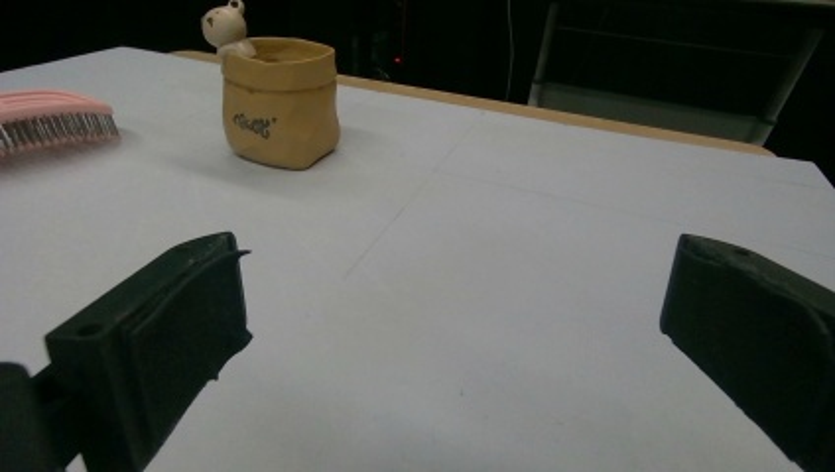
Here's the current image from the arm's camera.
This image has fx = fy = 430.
I'm wondering whether the pot is less wide than 4 cm.
No
Give me the range from the camera to the brush.
~30.8 cm
